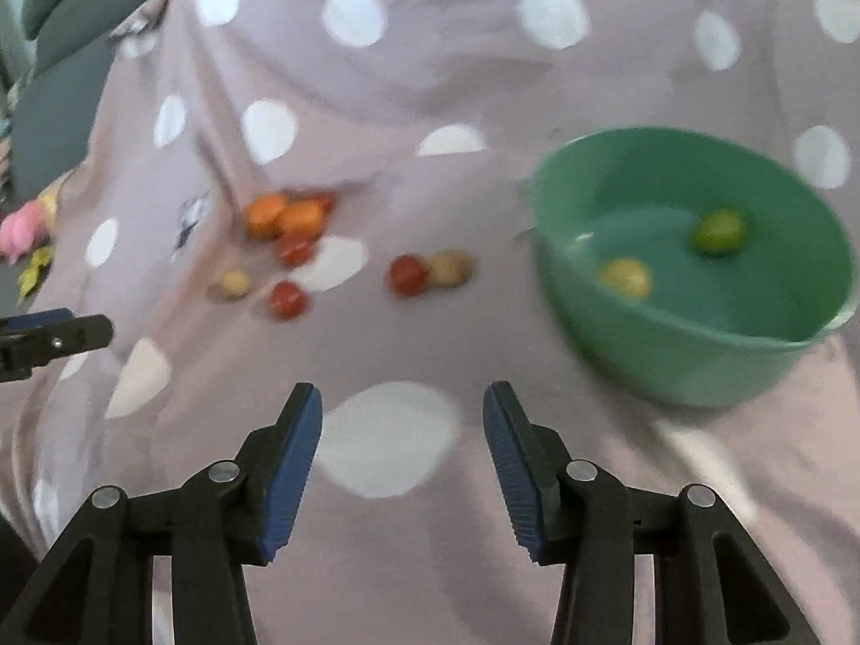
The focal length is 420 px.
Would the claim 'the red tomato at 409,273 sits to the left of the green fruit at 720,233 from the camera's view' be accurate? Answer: yes
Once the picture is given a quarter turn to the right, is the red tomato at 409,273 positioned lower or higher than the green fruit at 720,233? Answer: higher
